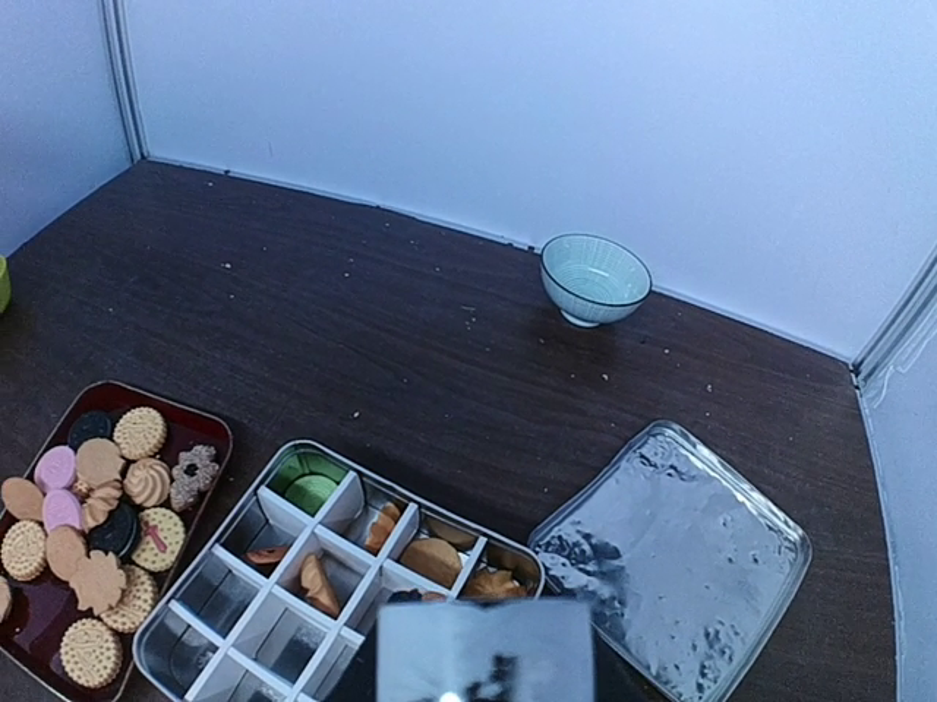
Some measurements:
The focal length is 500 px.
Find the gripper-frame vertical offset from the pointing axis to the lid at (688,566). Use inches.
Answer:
7.6 in down
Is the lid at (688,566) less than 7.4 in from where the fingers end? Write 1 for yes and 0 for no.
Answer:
0
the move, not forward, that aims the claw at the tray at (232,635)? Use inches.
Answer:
5.2 in to the left; 5.5 in down
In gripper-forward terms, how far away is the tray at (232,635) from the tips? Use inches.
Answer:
2.8 in
